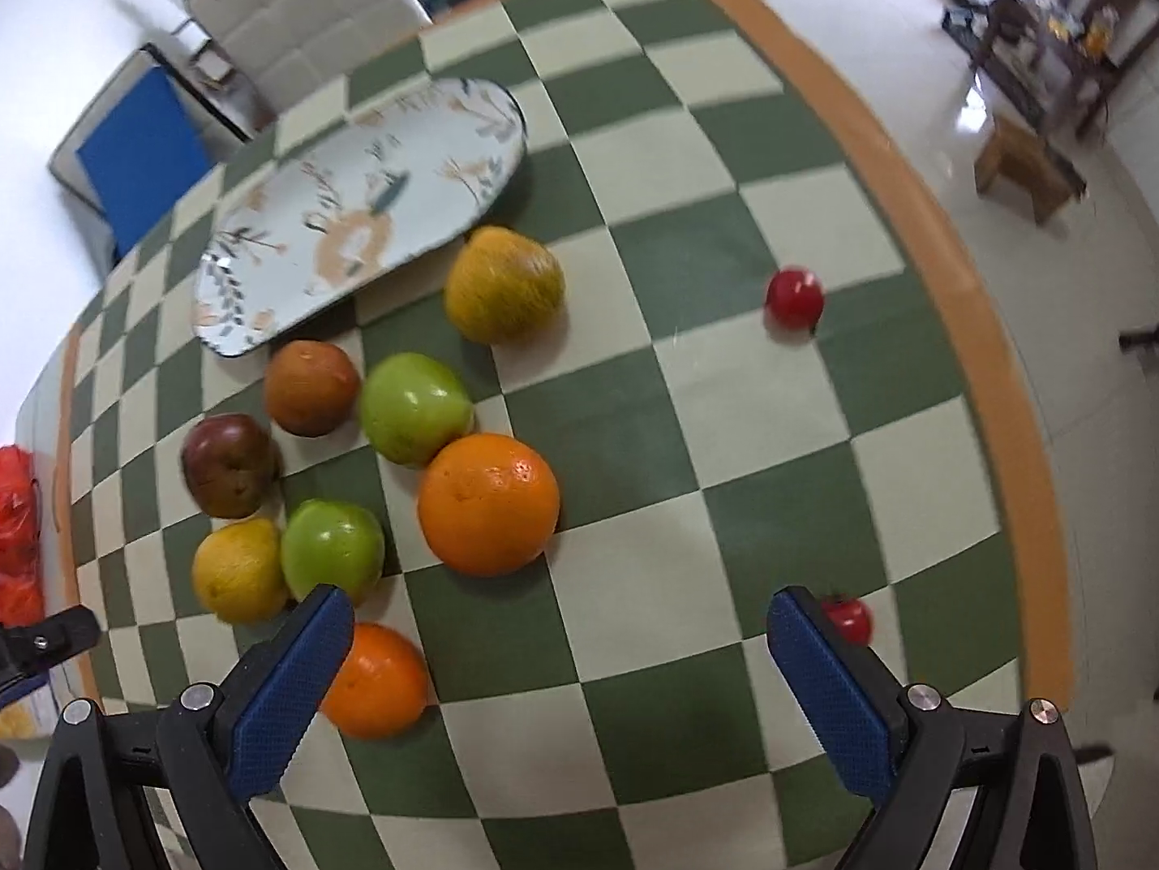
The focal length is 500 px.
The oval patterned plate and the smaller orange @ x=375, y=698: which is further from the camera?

The oval patterned plate.

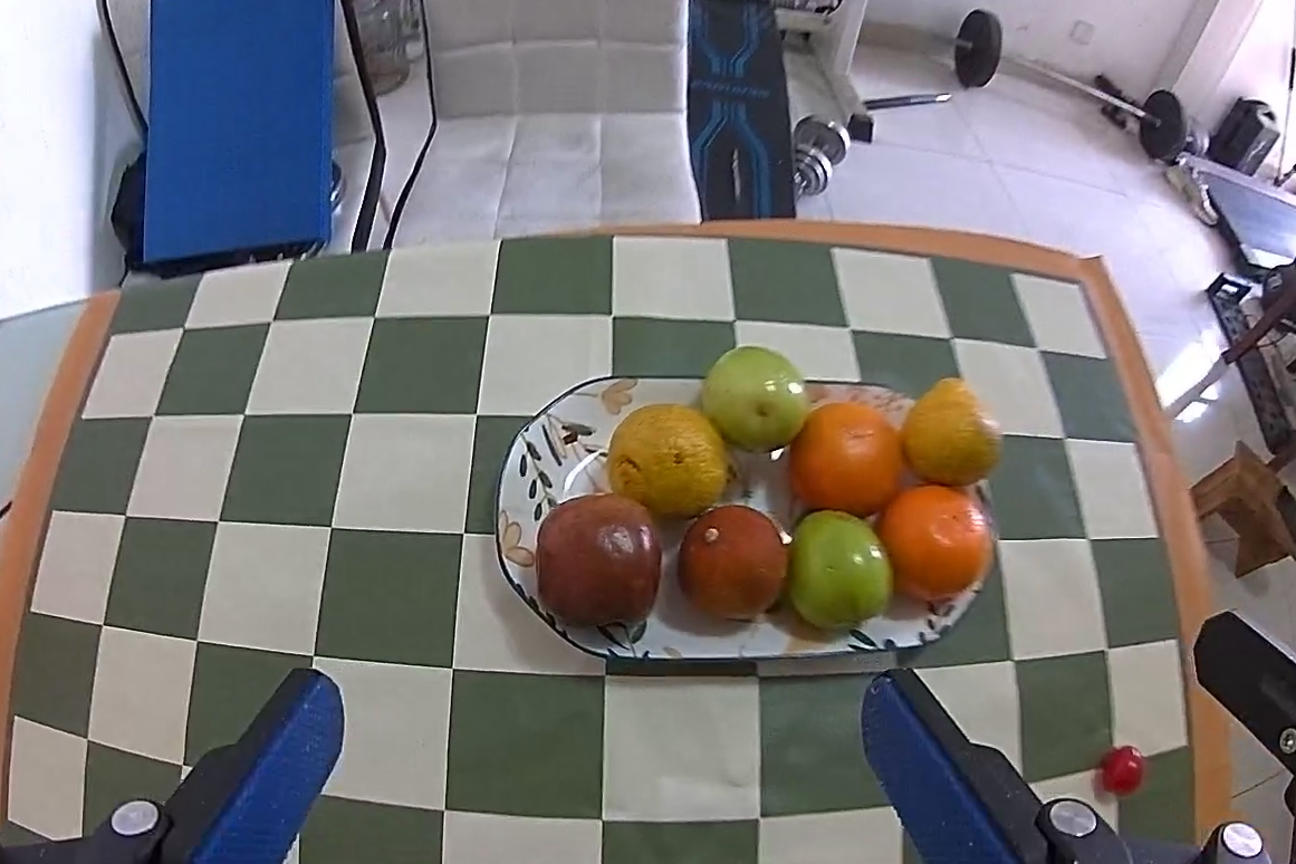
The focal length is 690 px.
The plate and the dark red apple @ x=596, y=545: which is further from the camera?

The plate.

